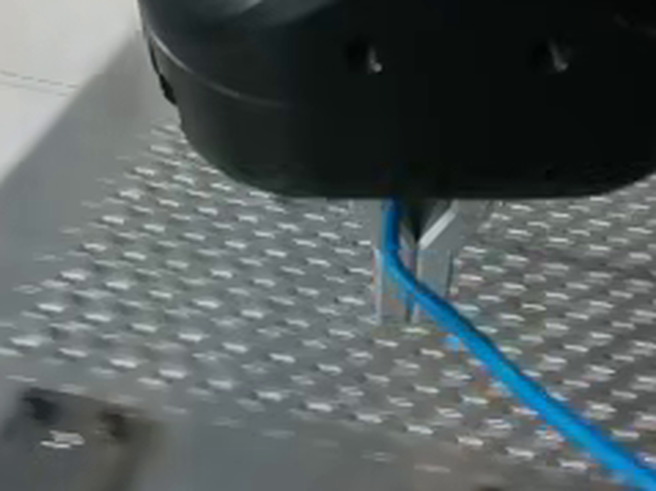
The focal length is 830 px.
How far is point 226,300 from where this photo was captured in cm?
36.4

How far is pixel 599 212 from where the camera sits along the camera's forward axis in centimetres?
43.2

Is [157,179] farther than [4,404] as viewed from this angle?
Yes

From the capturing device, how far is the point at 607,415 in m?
0.334

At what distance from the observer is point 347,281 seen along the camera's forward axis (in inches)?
14.90

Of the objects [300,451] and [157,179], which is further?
[157,179]

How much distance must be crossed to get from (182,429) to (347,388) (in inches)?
2.61

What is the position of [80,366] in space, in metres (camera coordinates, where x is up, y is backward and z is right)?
(-0.047, -0.329, -0.097)

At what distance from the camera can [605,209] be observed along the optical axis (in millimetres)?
434

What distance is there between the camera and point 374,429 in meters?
0.319

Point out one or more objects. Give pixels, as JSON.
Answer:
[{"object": "blue cable", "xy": [553, 415]}]

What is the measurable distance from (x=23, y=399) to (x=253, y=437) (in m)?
0.086

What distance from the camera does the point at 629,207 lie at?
1.433 feet

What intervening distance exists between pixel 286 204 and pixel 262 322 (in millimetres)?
81

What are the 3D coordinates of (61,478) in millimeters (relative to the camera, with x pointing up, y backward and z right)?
(-80, -288, -91)

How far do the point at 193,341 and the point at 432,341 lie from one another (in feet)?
0.329

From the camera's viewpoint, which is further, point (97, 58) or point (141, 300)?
point (97, 58)

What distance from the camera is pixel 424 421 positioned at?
0.323 metres
